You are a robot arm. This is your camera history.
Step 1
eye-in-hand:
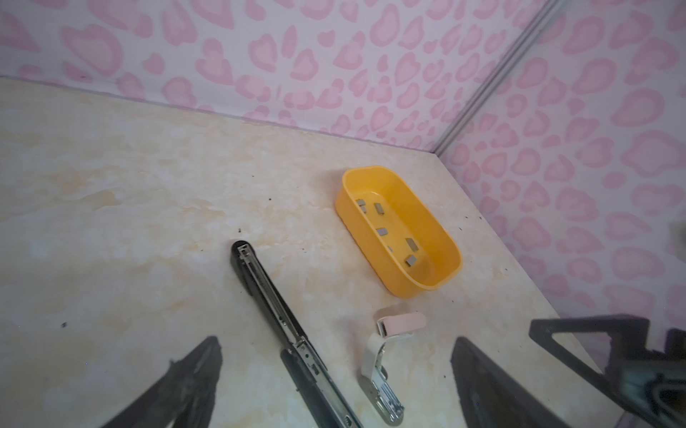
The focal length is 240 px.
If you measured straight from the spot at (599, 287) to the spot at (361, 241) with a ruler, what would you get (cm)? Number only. 58.8
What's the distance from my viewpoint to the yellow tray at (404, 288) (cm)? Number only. 36.8
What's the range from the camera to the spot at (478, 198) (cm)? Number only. 77.6
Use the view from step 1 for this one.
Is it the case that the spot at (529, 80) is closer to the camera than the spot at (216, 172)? Nope.
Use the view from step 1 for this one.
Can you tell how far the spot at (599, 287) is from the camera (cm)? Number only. 54.9
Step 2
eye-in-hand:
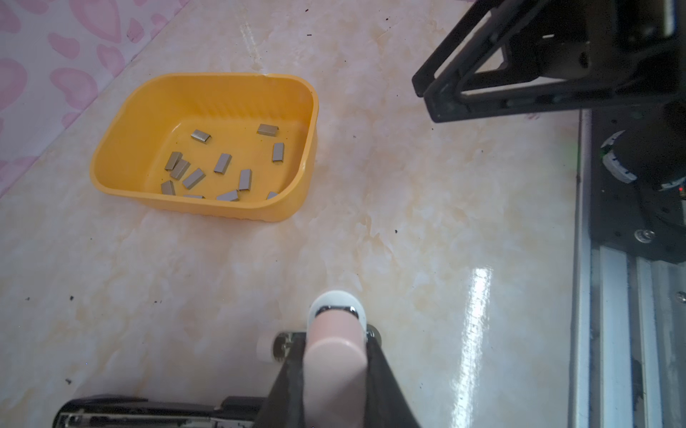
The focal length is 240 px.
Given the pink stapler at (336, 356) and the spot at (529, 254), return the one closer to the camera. pink stapler at (336, 356)
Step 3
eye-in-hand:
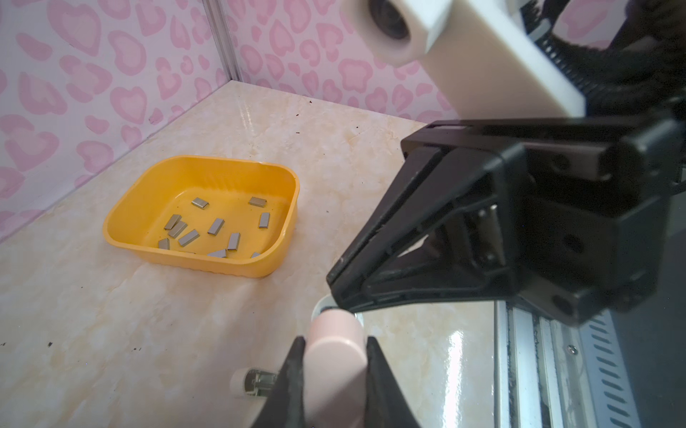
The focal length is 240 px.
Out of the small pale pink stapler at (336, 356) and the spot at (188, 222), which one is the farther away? spot at (188, 222)
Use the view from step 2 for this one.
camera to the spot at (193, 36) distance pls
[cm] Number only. 45.1
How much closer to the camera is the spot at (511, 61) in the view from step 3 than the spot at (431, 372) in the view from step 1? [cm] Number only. 27.0
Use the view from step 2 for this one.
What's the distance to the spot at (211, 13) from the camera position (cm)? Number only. 47.3
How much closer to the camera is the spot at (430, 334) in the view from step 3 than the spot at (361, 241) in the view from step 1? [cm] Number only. 12.9
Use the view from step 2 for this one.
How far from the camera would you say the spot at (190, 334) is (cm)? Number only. 24.5
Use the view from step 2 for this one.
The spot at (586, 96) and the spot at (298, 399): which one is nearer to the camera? spot at (298, 399)
